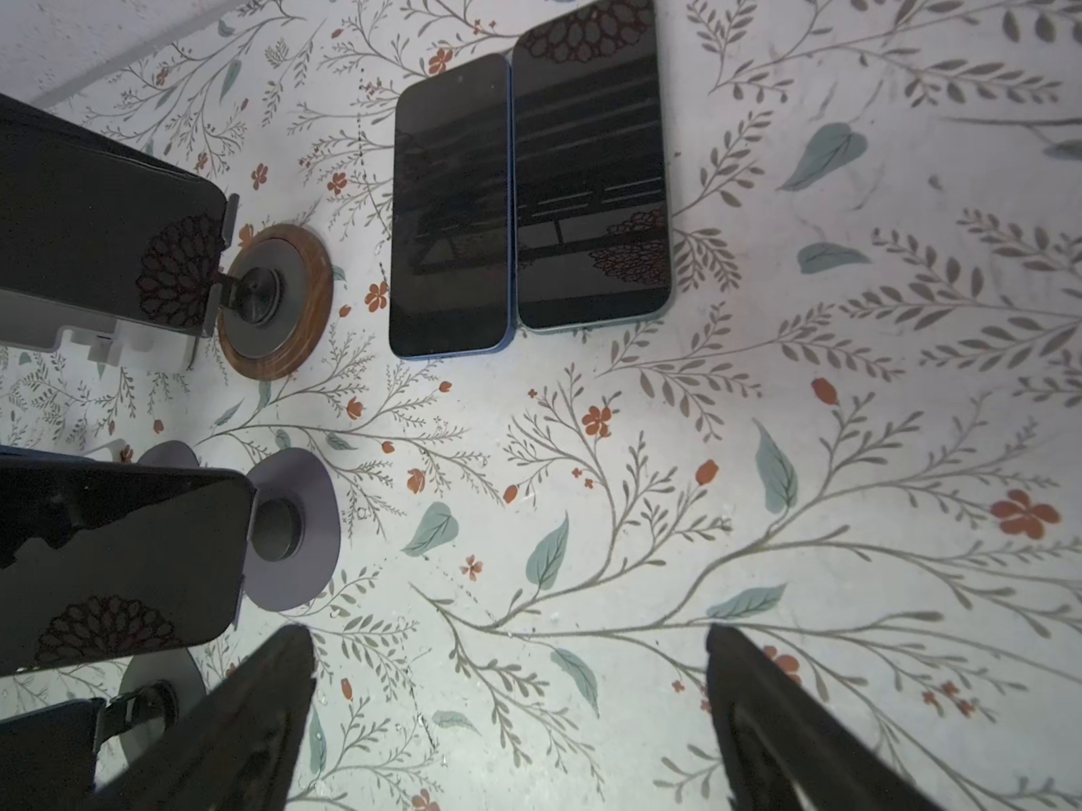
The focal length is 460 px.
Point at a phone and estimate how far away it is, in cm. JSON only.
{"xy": [454, 297], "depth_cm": 22.9}
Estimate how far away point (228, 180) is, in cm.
32.6
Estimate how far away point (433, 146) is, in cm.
24.5
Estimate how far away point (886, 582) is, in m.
0.154
